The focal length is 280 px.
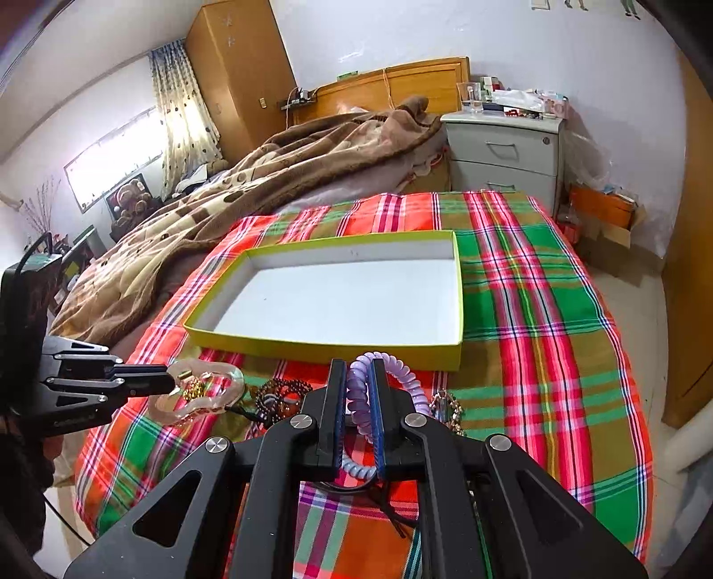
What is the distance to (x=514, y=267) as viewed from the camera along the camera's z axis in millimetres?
249

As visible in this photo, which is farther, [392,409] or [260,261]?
[260,261]

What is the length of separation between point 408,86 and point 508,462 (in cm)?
152.9

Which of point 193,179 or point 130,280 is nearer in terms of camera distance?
point 130,280

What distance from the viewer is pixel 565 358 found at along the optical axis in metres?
0.166

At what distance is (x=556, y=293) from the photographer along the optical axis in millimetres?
212

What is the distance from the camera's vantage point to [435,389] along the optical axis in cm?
18.6

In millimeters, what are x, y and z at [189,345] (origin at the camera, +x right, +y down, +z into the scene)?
(-201, 57, 287)

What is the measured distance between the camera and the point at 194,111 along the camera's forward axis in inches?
69.49

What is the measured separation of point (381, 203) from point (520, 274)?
9.65 inches

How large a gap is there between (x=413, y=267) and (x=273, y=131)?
2050 millimetres

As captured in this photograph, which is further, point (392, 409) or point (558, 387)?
point (558, 387)

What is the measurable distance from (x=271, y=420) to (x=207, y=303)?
18.6 centimetres

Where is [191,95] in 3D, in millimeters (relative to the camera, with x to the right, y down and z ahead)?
(-1506, -1875, 1663)

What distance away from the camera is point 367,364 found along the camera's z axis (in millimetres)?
131

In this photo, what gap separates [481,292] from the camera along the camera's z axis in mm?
241

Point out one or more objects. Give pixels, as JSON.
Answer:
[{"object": "lilac spiral coil hair tie", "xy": [401, 373]}]

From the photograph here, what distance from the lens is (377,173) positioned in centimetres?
70.5
